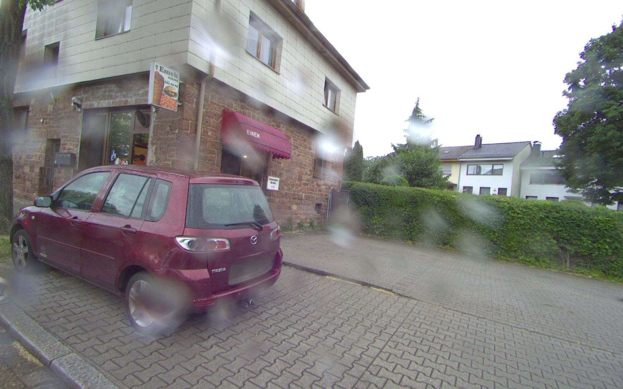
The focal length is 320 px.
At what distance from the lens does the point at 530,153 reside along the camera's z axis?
40791 millimetres

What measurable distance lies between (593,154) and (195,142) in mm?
25615

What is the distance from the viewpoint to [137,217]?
11.7ft

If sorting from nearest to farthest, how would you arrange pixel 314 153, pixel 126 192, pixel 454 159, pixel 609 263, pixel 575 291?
pixel 126 192 → pixel 575 291 → pixel 609 263 → pixel 314 153 → pixel 454 159

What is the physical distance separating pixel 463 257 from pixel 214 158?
8.14 m

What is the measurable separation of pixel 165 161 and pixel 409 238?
8811 millimetres

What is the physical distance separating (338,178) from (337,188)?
473 millimetres

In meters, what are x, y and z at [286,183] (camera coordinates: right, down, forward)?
(-0.94, -0.67, 11.41)

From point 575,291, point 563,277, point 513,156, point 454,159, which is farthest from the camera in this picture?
point 454,159

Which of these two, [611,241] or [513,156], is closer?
[611,241]

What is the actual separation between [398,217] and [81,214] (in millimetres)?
10774

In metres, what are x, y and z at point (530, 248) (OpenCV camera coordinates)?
(7.10, 1.42, 10.45)

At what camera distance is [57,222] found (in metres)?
3.62

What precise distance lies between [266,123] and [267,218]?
7.06 meters

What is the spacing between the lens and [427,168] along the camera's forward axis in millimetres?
18299

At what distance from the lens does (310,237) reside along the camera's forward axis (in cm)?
1063

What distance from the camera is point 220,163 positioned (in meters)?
8.48

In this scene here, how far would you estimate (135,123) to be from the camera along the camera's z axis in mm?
8694

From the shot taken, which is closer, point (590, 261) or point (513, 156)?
point (590, 261)

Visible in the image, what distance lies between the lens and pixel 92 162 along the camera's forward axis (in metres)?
9.80

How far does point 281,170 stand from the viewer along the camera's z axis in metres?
11.1

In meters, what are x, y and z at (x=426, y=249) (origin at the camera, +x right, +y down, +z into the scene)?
(4.04, 1.58, 11.34)

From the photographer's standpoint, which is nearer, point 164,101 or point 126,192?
point 126,192
